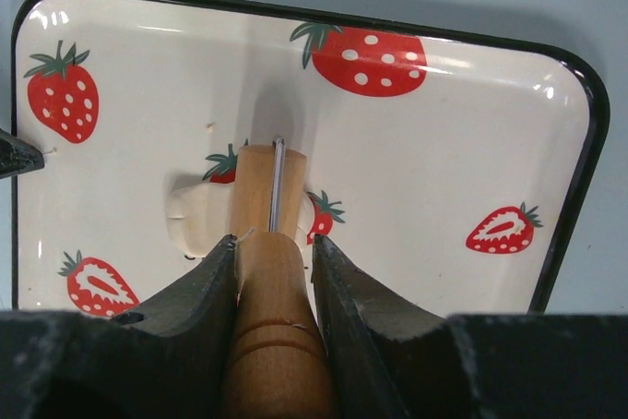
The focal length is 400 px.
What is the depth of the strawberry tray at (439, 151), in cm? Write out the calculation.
Real size ≈ 35.0 cm
Opposite edges: (31, 143), (584, 190)
Size in pixels = √((584 − 31)² + (190 − 143)²) = 555 px
Distance = focal length × real size ÷ size in pixels = 400 × 35.0 ÷ 555 = 25.2 cm
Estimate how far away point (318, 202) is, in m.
0.259
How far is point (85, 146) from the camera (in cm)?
27.1
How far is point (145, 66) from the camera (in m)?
0.254
